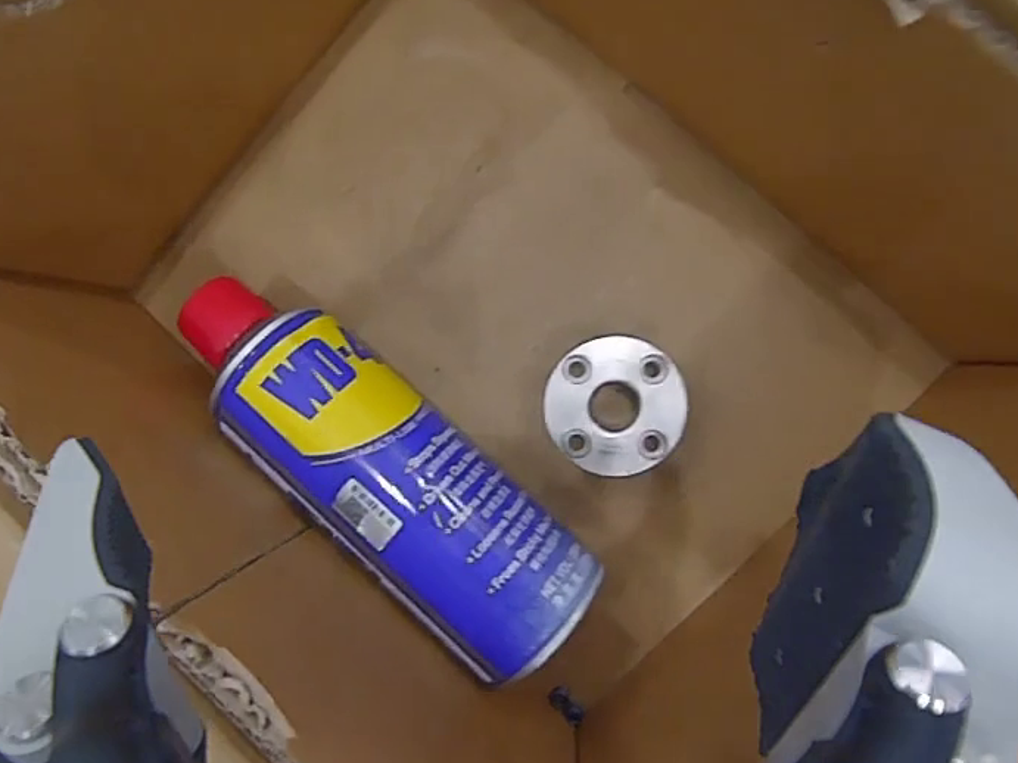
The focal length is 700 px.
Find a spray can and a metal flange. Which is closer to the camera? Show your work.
Spray can: pixel (401, 480), depth ≈ 25.6 cm
Metal flange: pixel (612, 405), depth ≈ 29.2 cm
Depths: 25.6 < 29.2
Closer to the camera: spray can
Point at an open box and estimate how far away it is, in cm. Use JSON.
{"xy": [43, 140], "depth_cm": 23.7}
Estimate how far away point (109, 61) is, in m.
0.236
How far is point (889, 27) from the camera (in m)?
0.155
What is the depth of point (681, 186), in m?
0.297
